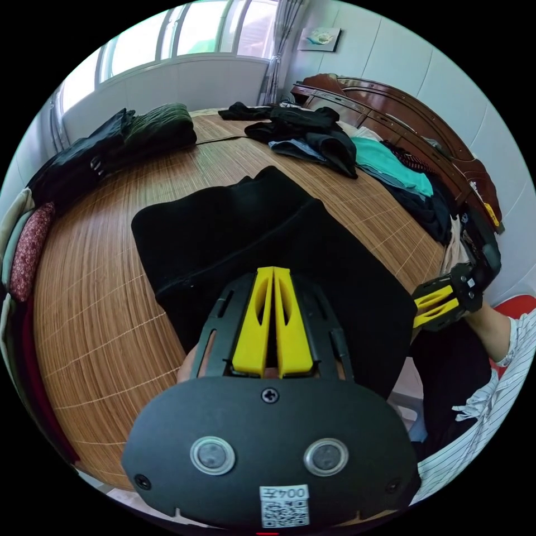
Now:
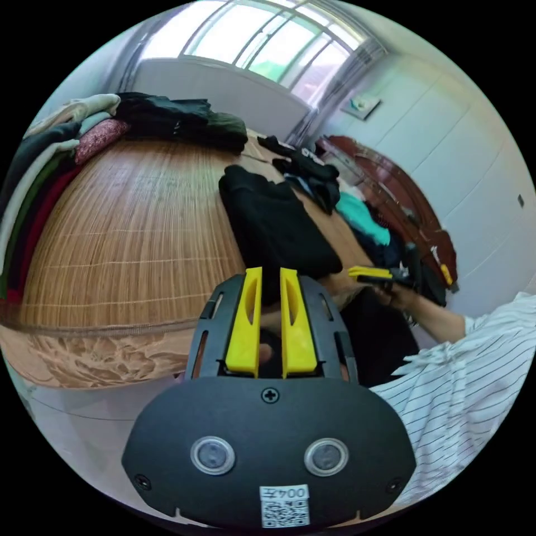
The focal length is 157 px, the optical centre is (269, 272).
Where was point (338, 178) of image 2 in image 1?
[339, 123]
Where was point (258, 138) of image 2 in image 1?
[220, 113]
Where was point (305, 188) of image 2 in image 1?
[307, 152]
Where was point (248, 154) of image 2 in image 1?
[209, 139]
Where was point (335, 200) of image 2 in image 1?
[353, 153]
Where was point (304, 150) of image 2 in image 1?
[283, 104]
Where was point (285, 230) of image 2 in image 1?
hidden
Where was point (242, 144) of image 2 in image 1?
[191, 131]
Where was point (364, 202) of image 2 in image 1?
[383, 142]
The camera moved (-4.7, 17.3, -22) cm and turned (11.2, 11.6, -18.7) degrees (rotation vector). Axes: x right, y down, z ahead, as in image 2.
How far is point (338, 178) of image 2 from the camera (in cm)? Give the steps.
In image 1: (339, 123)
Lens distortion: too large to triangulate
Estimated depth ≈ 140.7 cm
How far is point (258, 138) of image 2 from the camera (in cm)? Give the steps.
In image 1: (220, 113)
Lens distortion: too large to triangulate
Estimated depth ≈ 100.1 cm
